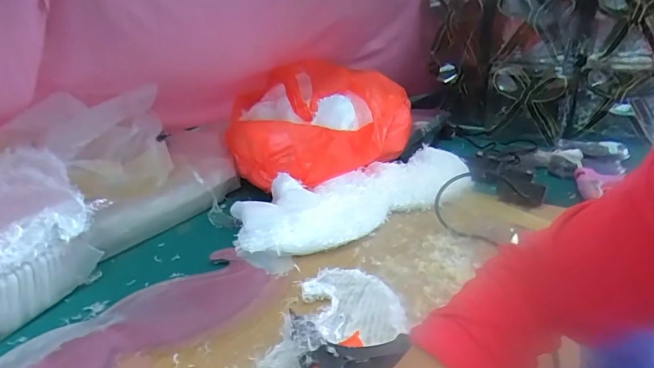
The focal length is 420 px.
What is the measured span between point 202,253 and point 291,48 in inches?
20.91

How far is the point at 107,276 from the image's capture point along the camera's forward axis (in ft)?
2.02

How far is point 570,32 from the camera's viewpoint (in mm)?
1145

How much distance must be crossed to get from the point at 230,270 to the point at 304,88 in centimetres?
53.0

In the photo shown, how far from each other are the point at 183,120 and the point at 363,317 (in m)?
0.71

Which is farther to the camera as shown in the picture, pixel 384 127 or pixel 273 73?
pixel 273 73

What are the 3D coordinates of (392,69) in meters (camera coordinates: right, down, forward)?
(0.222, -0.387, 1.434)

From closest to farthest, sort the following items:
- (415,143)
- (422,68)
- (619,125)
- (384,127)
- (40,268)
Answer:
(40,268) → (384,127) → (415,143) → (619,125) → (422,68)

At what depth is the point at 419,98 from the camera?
5.476 ft

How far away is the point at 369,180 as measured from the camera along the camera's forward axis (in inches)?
29.56

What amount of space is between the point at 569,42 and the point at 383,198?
31.92 inches

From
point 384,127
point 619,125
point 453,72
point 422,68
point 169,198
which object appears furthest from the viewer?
point 422,68

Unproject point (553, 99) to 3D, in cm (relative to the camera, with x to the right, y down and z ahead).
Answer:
(55.9, -20.8, 104.9)

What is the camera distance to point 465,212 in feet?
2.32

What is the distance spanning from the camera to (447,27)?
49.39 inches

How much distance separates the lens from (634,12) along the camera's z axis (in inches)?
38.74

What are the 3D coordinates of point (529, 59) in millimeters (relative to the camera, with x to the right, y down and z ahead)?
(619, -381, 1301)

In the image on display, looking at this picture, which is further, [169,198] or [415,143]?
[415,143]

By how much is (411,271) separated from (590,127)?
83.6 centimetres

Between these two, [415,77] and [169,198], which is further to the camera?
[415,77]

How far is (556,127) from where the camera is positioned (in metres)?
1.08

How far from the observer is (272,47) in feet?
2.92

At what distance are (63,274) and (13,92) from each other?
0.849 ft
